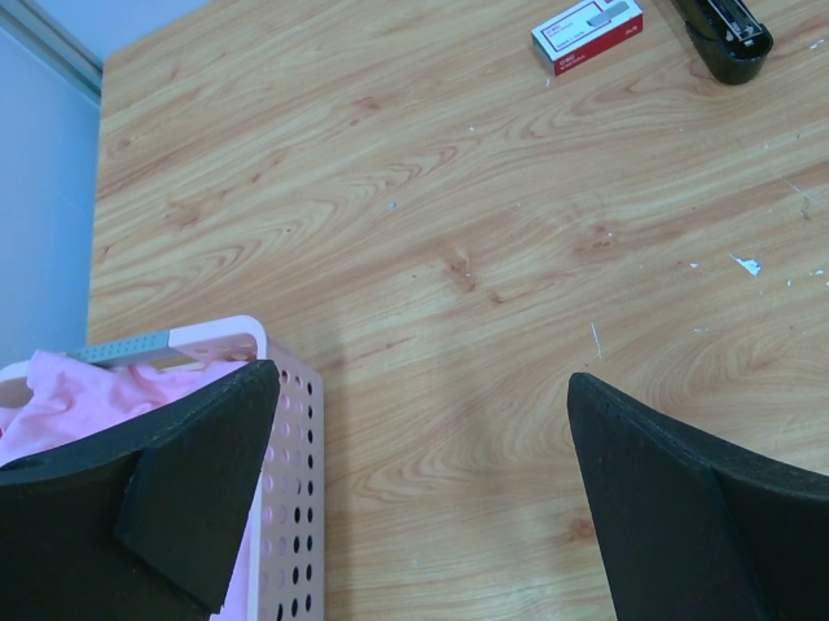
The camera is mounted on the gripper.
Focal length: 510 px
Operator: Left of the end effector or right of it, where's the red-and-white box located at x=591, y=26?
Robot: Right.
Operator: How much reach is still needed along the approach axis to get level with the red-and-white box? Give it in mm.
Robot: 307mm.
Operator: How far off are the gripper fingertips from the pink perforated basket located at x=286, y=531? Give it in mm.
Robot: 159mm.
